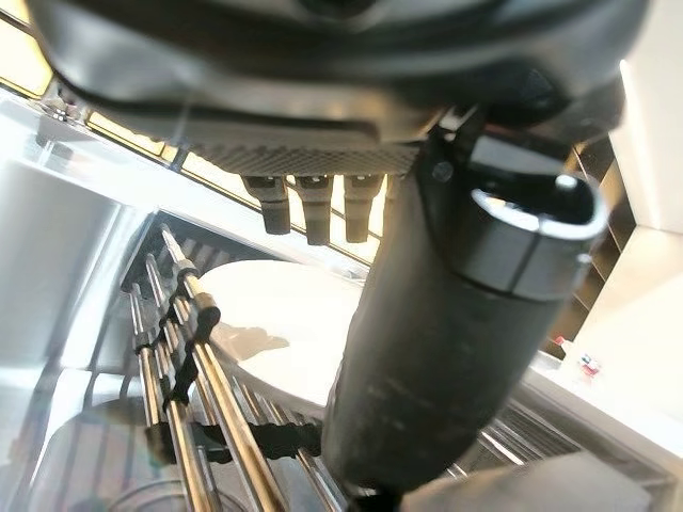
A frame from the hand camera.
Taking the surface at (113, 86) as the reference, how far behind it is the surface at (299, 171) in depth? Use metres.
Approximately 0.025 m.
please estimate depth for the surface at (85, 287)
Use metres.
Approximately 0.289 m.
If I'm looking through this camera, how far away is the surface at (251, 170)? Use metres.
Approximately 0.071 m.
